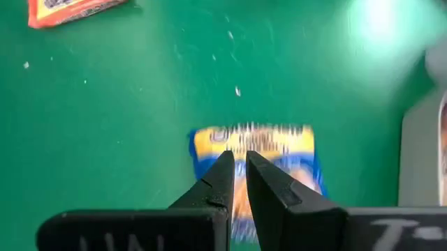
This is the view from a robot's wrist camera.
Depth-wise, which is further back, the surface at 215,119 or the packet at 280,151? surface at 215,119
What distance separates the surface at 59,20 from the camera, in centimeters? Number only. 32.1
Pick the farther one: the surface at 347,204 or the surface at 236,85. surface at 236,85
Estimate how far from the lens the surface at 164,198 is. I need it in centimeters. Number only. 23.9
